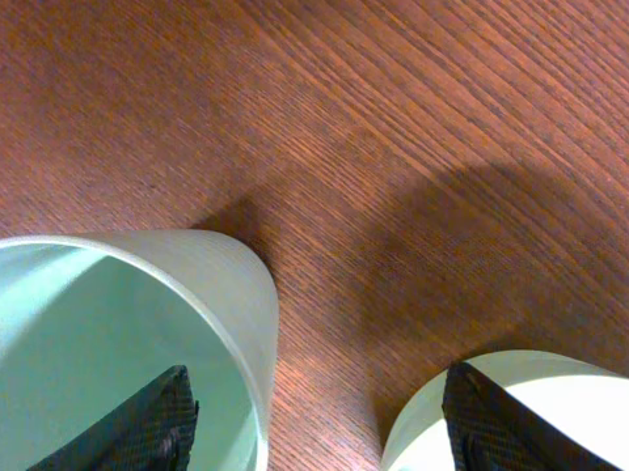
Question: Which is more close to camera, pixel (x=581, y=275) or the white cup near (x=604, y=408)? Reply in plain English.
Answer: Checking pixel (x=581, y=275) against the white cup near (x=604, y=408), the one with less depth is the white cup near (x=604, y=408).

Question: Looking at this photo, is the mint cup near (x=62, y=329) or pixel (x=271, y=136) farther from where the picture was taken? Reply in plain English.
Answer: When the mint cup near (x=62, y=329) and pixel (x=271, y=136) are compared by camera distance, the farther is pixel (x=271, y=136).

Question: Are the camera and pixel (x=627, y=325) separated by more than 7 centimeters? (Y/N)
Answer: Y

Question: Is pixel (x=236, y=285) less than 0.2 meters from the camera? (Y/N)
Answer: Y

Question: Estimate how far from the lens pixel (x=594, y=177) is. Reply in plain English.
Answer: Looking through the camera, pixel (x=594, y=177) is about 15.2 centimeters away.

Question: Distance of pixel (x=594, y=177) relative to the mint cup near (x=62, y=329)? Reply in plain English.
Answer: The actual distance between the mint cup near (x=62, y=329) and pixel (x=594, y=177) is close to 18.8 centimeters.

